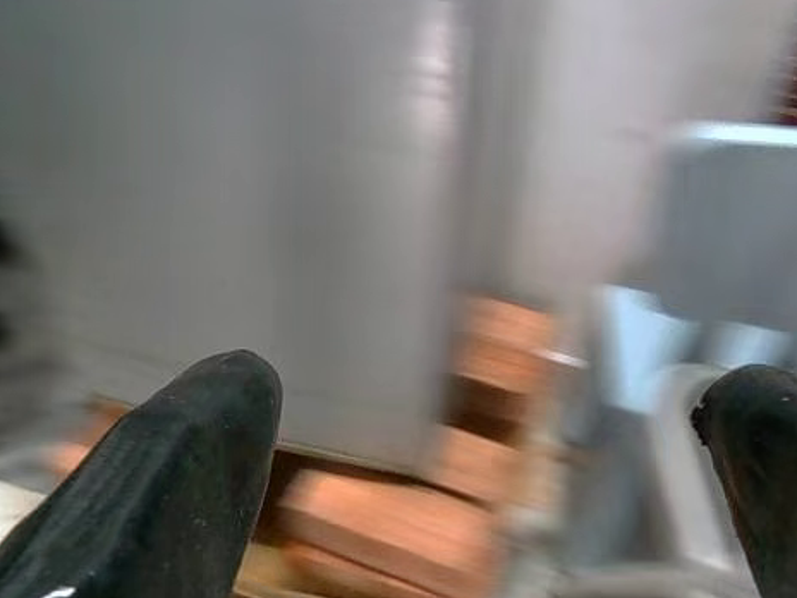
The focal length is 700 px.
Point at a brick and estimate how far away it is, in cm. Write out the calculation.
Pixel: (426, 538)
Edge pixels: (292, 487), (486, 561)
Size in the image = √((486 − 292)² + (561 − 487)²) = 208 px
True size ≈ 24.3 cm
Depth = focal length × true size / size in the image = 700 × 24.3 / 208 = 81.8 cm
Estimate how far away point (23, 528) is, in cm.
6.2
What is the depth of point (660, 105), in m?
0.89
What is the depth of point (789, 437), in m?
0.08
